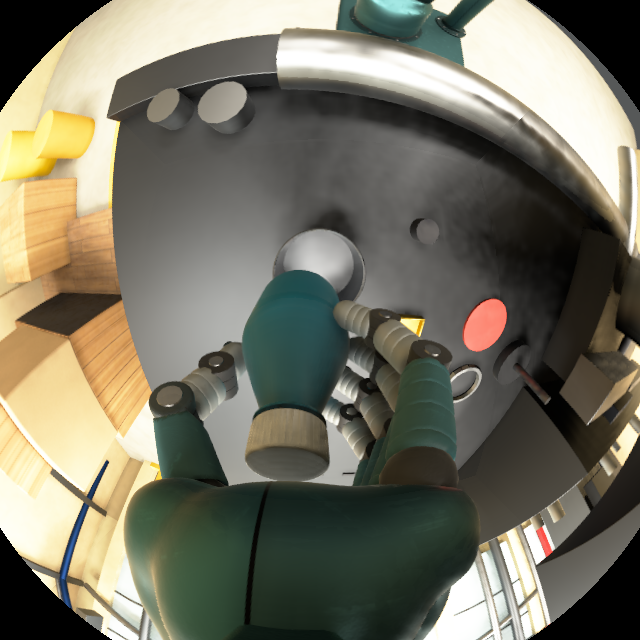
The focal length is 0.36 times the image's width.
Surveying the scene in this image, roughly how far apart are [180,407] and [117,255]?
432 mm

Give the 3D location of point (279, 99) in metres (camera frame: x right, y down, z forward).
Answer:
(-0.059, -0.319, 0.220)

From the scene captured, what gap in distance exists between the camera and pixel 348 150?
26.2 centimetres

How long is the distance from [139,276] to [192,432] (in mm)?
405

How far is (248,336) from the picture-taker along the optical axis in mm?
116

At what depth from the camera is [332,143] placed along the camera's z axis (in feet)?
0.842

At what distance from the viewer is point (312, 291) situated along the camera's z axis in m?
0.134

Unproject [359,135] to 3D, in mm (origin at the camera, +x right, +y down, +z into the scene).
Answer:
(56, -263, 251)

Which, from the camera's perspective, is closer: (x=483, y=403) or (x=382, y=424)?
(x=382, y=424)

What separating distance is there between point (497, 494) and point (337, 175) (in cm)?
98.8

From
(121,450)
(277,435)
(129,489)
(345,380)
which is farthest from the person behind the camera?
(121,450)

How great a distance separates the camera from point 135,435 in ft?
6.871

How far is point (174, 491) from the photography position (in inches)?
1.25

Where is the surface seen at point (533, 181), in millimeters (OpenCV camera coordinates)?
(424, -275, 253)

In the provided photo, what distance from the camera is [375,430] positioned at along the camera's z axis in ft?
0.350

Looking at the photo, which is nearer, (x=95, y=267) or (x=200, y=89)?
(x=200, y=89)

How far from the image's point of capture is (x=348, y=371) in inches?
5.55

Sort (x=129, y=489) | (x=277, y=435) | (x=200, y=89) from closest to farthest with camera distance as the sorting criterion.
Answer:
(x=277, y=435), (x=200, y=89), (x=129, y=489)

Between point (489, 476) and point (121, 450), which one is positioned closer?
point (489, 476)

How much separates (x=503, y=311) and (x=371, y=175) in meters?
0.372

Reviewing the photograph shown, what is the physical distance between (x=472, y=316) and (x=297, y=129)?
0.436 m

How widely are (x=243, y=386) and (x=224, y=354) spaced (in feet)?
1.167

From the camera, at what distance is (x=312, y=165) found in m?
0.272
